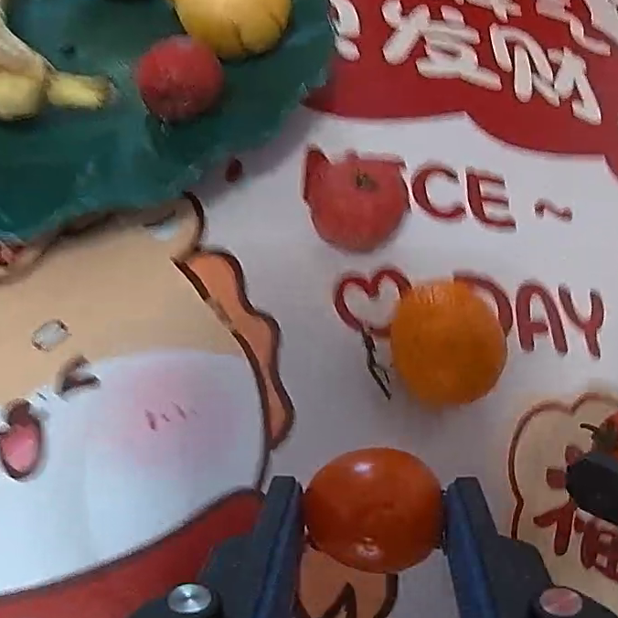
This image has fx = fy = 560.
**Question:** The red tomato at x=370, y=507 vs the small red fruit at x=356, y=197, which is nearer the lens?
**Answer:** red tomato

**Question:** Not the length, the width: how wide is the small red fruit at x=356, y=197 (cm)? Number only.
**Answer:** 3.7

